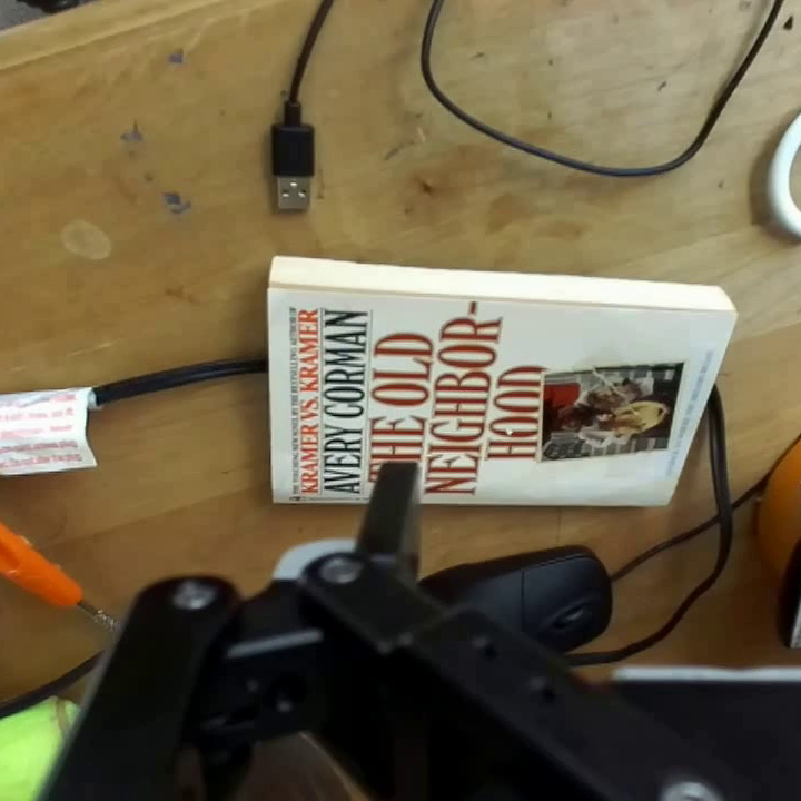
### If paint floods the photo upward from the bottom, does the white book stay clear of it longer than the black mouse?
yes

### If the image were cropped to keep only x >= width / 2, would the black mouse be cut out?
no

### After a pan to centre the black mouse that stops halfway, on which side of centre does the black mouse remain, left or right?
right

